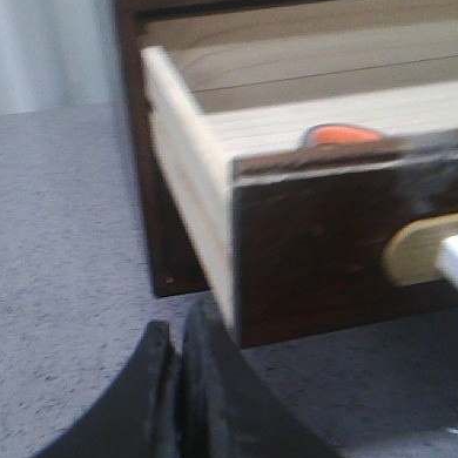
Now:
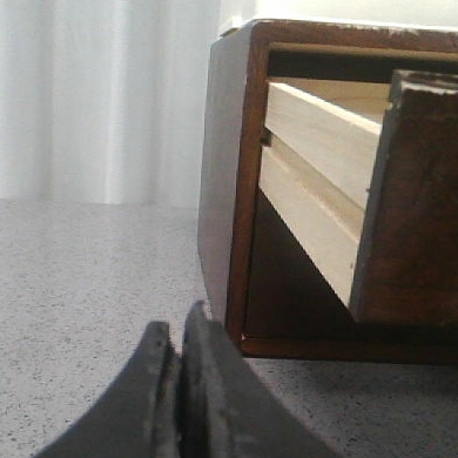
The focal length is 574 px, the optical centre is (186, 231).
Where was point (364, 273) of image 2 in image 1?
[238, 316]
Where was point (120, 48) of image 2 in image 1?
out of view
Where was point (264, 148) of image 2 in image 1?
[150, 116]
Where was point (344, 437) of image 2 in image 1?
[263, 367]
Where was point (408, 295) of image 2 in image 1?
[277, 324]
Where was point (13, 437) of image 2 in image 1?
out of view
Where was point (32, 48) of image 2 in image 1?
out of view
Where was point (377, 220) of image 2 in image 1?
[241, 279]
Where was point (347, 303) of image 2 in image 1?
[230, 329]
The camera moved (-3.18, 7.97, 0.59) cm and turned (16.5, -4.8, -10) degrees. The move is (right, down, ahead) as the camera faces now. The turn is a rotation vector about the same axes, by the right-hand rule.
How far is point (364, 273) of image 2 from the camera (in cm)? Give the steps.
In image 1: (238, 316)
Lens distortion: small
Without the rotation = (238, 316) rotated by (-16.5, 4.8, 10) degrees = (261, 512)
Disparity in y = 512 - 273 = 239 px
Pixels from centre = 512 - 231 = 281 px
Depth = (focal length · move down - pixels from centre · move ahead) / disparity = (574 · 7.97 - 281 · 0.59) / 239 = (4574.78 - 165.79) / 239 = 4408.99 / 239 = 18.4 cm
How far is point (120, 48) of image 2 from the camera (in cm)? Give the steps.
In image 1: out of view, so can't triangulate
Depth by eye ≈ 73.1 cm
